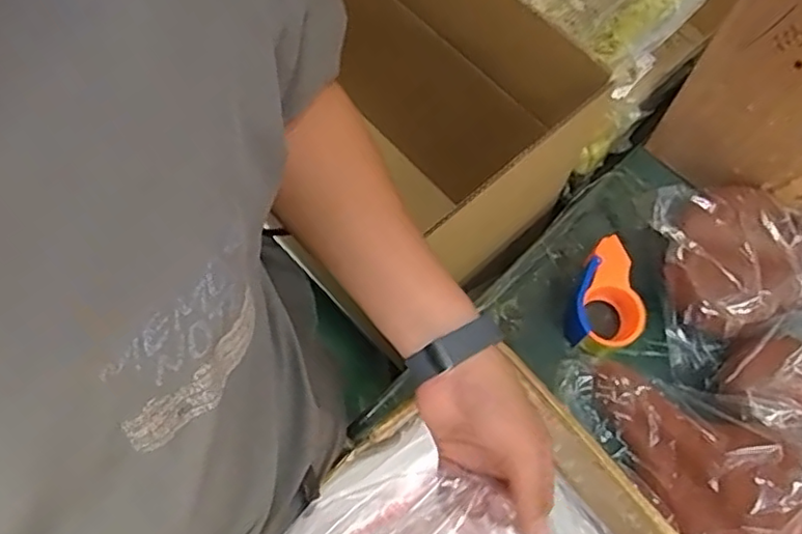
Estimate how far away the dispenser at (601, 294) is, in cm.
78.3
